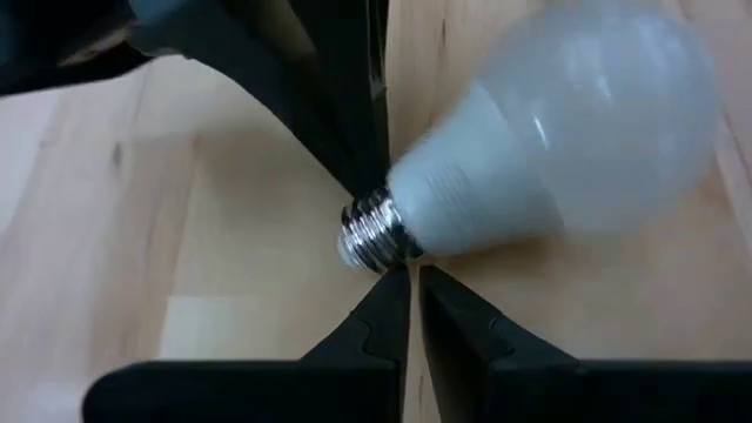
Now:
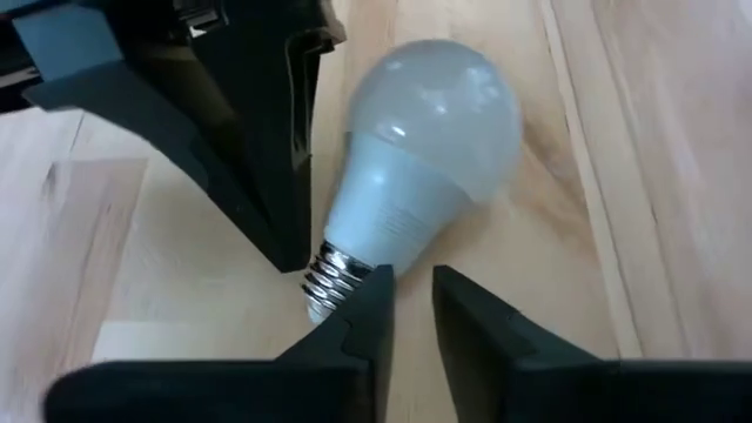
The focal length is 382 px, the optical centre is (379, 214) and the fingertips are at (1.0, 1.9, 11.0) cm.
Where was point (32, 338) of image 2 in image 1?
[106, 318]
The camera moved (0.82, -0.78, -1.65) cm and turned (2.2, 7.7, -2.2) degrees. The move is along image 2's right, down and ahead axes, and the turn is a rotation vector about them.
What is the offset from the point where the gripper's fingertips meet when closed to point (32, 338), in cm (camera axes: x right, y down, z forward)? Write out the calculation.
Same point in image 1: (106, 318)
Lens distortion: small
Corrected for the turn = (106, 318) rotated by (-2.2, -7.7, 2.2) degrees = (11, 334)
Shift in x = 11 − 32 = -21 px
Pixels from centre = 11 − 379 = -368 px
Depth = (focal length × move right − pixels from centre × move ahead) / shift = (382 × 0.82 − (-368) × (-1.65)) / (-21) = (313.24 − 607.2) / (-21) = -293.96 / (-21) = 14.0 cm
Right of the camera ≈ -12.9 cm
Down from the camera ≈ 4.6 cm
Offset = (right, down, depth) − fingertips = (-12.9, 4.6, 14.0) − (1.0, 1.9, 11.0) = (-13.9, 2.7, 3.0) cm
If I closed now, would that point be between the fingertips? no
